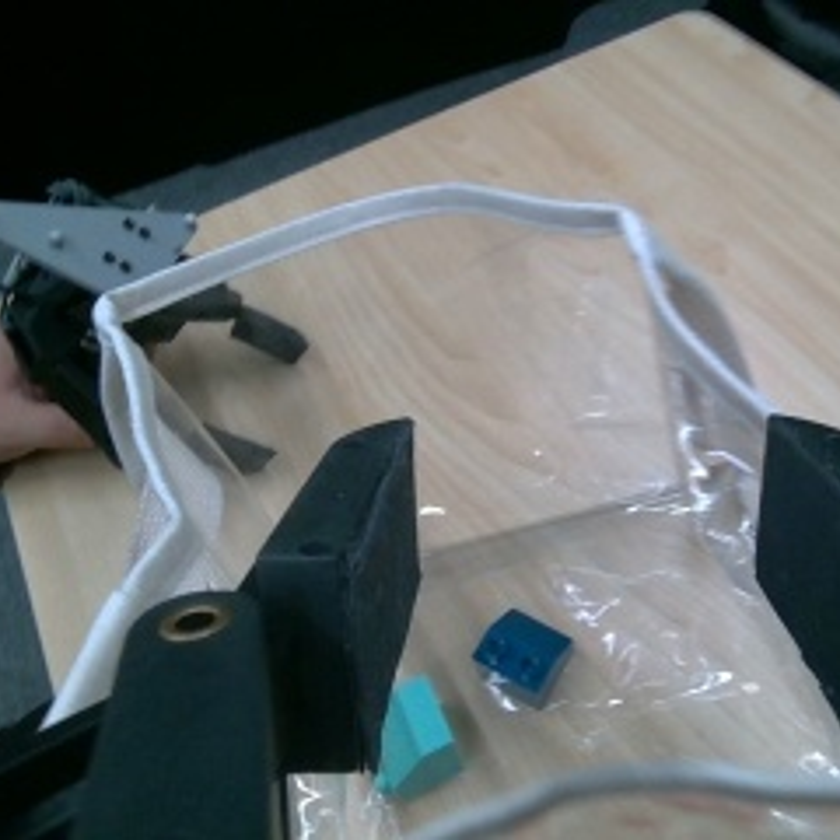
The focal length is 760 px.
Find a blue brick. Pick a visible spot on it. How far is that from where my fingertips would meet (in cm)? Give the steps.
Where the fingertips would meet: pixel (587, 464), depth ≈ 11.2 cm
Blue brick: pixel (519, 652), depth ≈ 31.4 cm
Ahead = object depth - fingertip depth = 31.4 - 11.2 = 20.2 cm
Right of the fingertips ≈ -1.2 cm
Down from the fingertips ≈ 9.0 cm
Straight-line distance = √(ahead² + right² + down²) = √(20.2² + (-1.2)² + 9.0²) = 22.1 cm
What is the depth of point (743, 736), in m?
0.314
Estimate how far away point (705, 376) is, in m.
0.182
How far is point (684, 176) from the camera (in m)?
0.511
